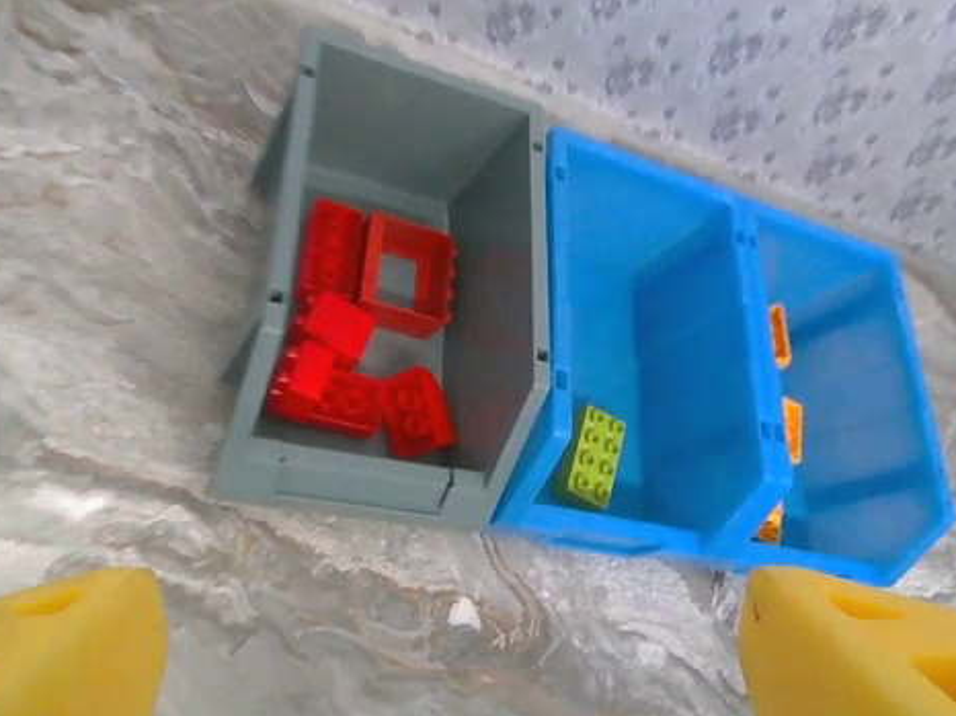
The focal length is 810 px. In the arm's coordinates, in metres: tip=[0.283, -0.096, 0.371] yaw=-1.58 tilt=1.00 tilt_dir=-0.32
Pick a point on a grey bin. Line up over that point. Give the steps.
Grey bin: at (366, 483)
Going straight down, the gripper lands at: (131, 697)
Offset right in the image ≈ 0.094 m
Offset up in the image ≈ 0.102 m
Image right, in the arm's axes = (cos(yaw), sin(yaw)) = (cos(-1.58), sin(-1.58)) = (-0.009, -1.000)
Image up, in the arm's axes = (-sin(yaw), cos(yaw)) = (1.000, -0.009)
Move = offset right * image right + offset up * image up = 0.094 * (-0.009, -1.000) + 0.102 * (1.000, -0.009) = (0.101, -0.095) m
New position = tip + move = (0.283, -0.096) + (0.101, -0.095) = (0.384, -0.191) m
Length of the move = sqrt(0.101^2 + (-0.095)^2) = 0.139 m
Lined up already (within 0.02 m)? 0.139 >= 0.02, so no
